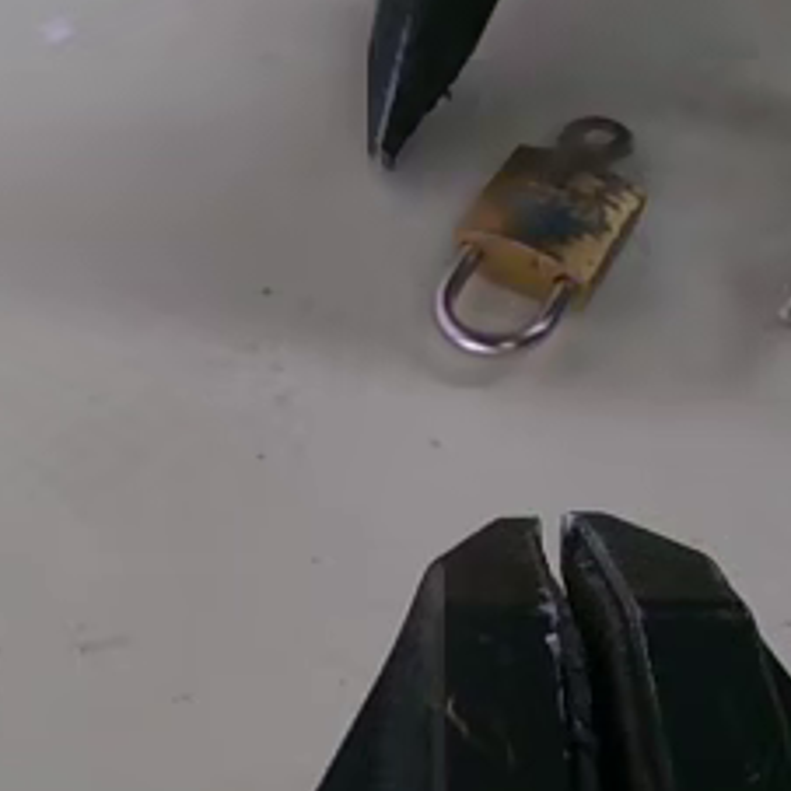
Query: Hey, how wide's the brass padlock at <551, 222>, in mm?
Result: 24mm
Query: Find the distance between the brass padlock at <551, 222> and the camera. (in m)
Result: 0.222m
